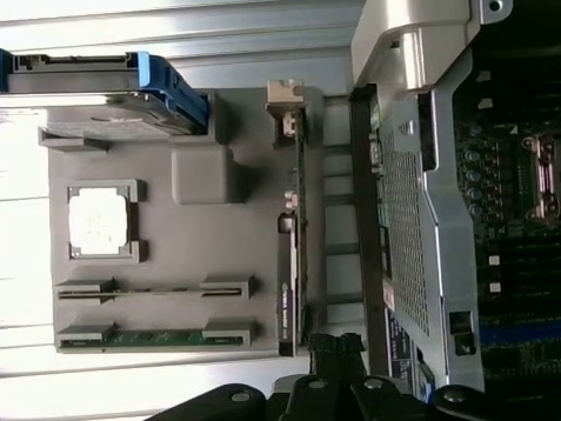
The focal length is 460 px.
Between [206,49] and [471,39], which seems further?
[206,49]

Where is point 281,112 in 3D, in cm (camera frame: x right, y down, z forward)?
(0.1, -5.9, 27.9)

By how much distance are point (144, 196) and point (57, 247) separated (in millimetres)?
81

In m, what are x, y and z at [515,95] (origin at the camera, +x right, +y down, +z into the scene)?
(0.179, -0.087, 0.340)

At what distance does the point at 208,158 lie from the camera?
0.753ft

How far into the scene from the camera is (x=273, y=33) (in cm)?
37.0

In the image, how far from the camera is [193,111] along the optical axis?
29.5cm

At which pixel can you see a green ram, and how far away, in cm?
(158, 335), 36.2 cm

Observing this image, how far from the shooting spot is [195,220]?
36.8 cm

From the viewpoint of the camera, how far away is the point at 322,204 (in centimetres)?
36.8

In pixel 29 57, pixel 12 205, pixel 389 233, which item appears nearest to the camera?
pixel 29 57

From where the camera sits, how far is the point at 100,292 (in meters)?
0.35

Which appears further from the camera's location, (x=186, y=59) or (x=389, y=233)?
(x=186, y=59)

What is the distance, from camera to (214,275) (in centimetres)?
36.8

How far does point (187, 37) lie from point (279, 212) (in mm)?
160

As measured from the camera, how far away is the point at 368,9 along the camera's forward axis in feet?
0.78

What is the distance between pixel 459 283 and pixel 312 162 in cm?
18.7
